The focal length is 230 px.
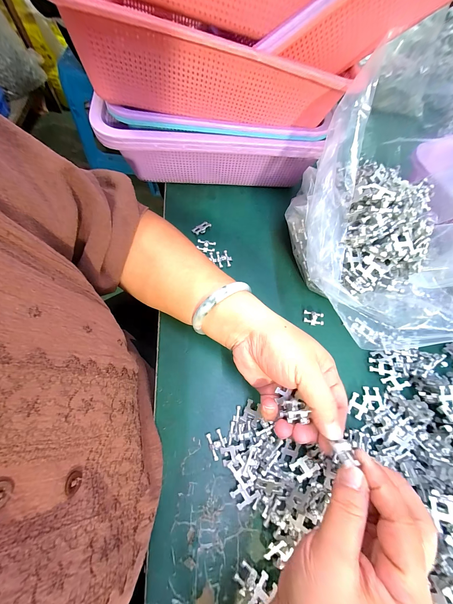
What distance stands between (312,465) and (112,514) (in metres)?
0.173

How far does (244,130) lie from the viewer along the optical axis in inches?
10.37

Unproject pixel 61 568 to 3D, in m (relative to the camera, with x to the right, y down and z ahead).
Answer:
(-0.088, 0.142, 0.125)

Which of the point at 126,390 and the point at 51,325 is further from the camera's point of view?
the point at 126,390

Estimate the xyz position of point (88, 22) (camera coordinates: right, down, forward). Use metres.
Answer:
(-0.105, -0.213, 0.179)

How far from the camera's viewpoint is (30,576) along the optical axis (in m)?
0.115

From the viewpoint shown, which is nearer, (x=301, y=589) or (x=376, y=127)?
(x=301, y=589)

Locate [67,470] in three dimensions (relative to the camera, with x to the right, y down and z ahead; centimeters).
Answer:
(-9.6, 10.2, 14.2)

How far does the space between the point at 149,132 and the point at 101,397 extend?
27.2 centimetres

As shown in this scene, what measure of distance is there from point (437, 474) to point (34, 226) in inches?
15.66

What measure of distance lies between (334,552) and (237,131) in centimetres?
36.2

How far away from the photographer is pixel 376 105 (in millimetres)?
451

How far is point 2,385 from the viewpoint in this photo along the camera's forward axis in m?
0.121

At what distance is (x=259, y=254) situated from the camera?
0.322 m

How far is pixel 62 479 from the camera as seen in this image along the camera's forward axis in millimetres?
140

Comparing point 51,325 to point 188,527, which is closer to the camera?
point 51,325

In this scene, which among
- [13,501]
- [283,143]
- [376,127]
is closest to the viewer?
[13,501]

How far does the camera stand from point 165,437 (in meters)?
0.232

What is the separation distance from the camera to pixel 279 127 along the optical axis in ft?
0.883

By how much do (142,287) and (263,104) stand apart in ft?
0.761

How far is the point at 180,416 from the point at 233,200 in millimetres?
295

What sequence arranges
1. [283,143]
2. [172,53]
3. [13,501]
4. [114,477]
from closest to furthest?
[13,501]
[114,477]
[172,53]
[283,143]

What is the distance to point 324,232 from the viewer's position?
24.7 cm
